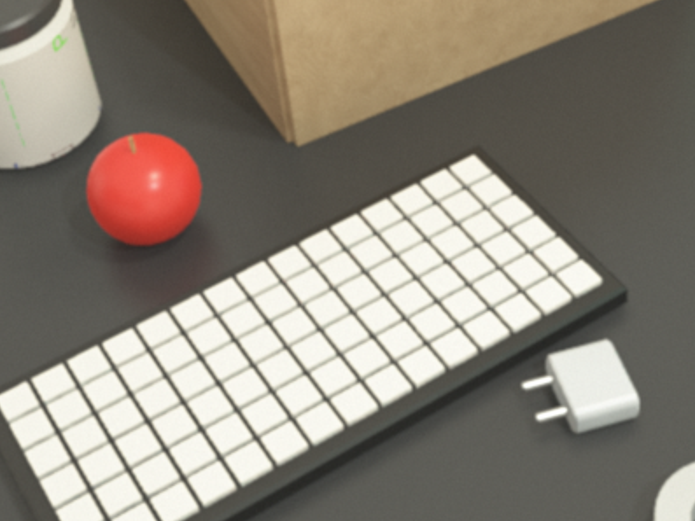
Prompt: what's the real distance the keyboard seen at (287, 369) to the charger seen at (589, 387)
Answer in a sentence.
Response: The 3D distance between the keyboard seen at (287, 369) and the charger seen at (589, 387) comes to 14.4 centimeters.

Prompt: Find the distance between the keyboard seen at (287, 369) and the camera. Answer in a sentence.
Response: The distance between the lens and the keyboard seen at (287, 369) is 68.3 centimeters.

Prompt: Estimate the distance that separates the spot at pixel (401, 250) and the jar seen at (6, 56). Answer in a sentence.
Response: The vector from the spot at pixel (401, 250) to the jar seen at (6, 56) has a length of 23.9 centimeters.

Prompt: How far is the charger seen at (589, 387) from me, looking through this camera? Answer in a sentence.
Response: The camera is separated from the charger seen at (589, 387) by 66.1 centimeters.

